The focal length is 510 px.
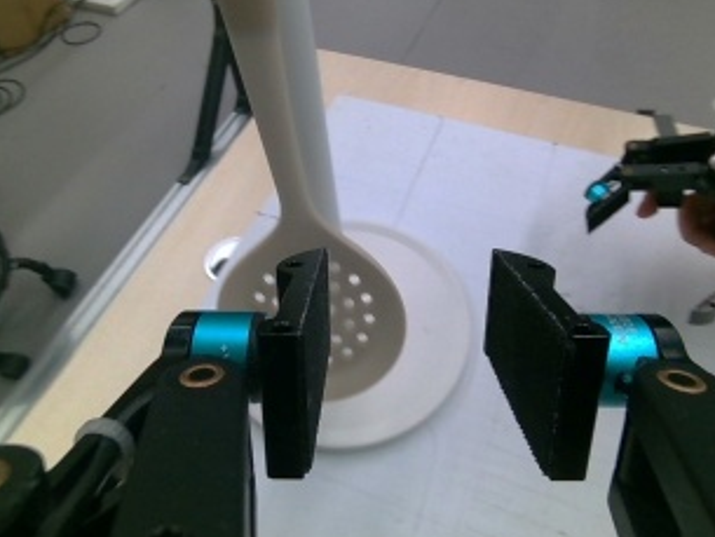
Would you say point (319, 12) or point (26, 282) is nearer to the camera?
point (26, 282)

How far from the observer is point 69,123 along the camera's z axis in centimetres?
156.7

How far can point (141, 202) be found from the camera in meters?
1.373

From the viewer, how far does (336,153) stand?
1.775ft

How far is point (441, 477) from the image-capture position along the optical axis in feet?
1.175

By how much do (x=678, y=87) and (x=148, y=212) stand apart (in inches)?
63.85

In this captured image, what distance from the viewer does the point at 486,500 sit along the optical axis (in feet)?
1.141

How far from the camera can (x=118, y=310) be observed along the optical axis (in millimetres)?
463

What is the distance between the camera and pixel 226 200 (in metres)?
0.530

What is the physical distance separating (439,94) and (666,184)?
1.060 ft

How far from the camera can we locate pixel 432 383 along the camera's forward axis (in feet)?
1.265

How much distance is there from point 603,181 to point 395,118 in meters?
0.264

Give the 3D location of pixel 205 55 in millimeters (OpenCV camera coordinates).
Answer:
(-522, -731, 1739)

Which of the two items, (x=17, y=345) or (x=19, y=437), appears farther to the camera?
(x=17, y=345)

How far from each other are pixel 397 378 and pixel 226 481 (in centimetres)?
34.6

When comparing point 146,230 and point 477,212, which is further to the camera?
point 146,230

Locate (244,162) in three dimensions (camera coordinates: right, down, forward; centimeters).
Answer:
(-12.4, -11.6, 56.2)

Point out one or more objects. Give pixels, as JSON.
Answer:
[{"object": "bowl", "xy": [334, 322]}]
